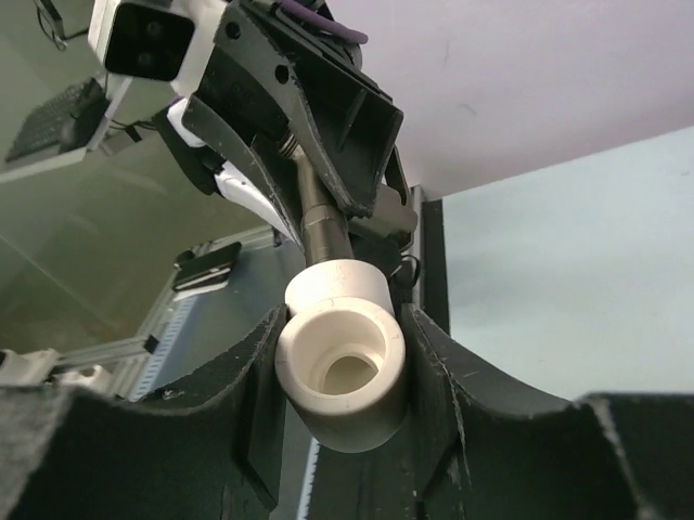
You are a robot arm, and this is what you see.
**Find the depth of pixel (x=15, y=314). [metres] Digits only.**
1.511

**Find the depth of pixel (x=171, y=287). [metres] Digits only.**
0.905

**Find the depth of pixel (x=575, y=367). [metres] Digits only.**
0.429

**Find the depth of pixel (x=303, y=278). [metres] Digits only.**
0.140

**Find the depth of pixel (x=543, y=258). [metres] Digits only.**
0.548

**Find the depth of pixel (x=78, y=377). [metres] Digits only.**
0.805

